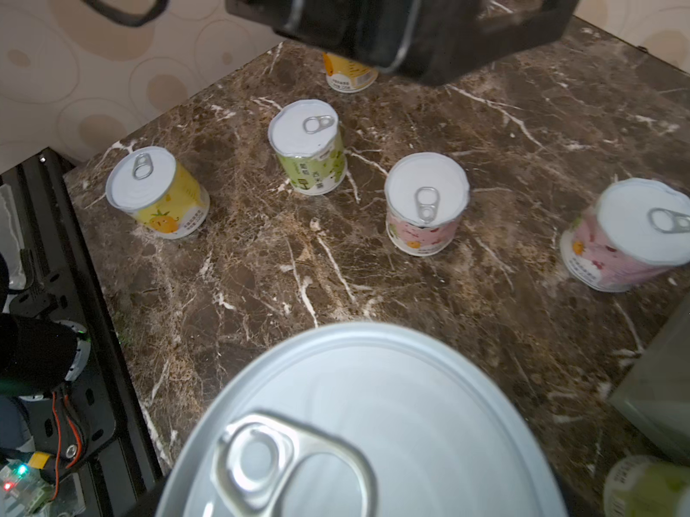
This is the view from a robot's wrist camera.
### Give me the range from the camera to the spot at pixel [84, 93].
I'd estimate 16.8 in.

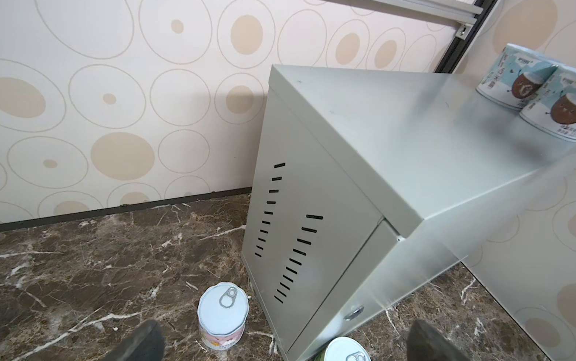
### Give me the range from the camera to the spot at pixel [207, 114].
I'd estimate 19.8 in.

